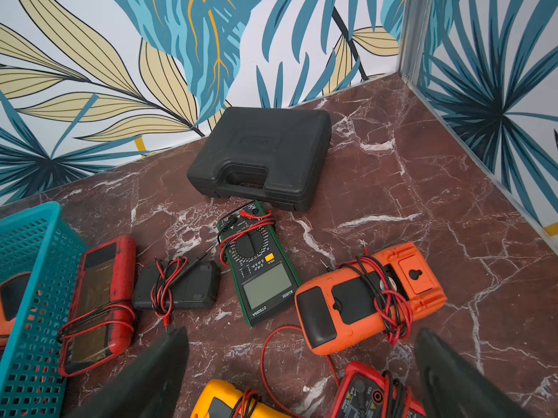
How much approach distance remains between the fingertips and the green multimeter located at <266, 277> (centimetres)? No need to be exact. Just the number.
19
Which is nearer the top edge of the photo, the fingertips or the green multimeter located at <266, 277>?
the green multimeter located at <266, 277>
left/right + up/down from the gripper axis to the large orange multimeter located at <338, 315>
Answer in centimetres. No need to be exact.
right 5 and down 14
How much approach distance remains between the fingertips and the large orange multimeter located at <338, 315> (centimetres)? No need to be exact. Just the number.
13
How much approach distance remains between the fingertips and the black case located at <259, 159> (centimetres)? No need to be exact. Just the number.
33
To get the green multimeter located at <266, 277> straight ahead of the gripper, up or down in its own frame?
down
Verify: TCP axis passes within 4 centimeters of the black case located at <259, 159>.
no
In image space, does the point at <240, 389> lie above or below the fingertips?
below
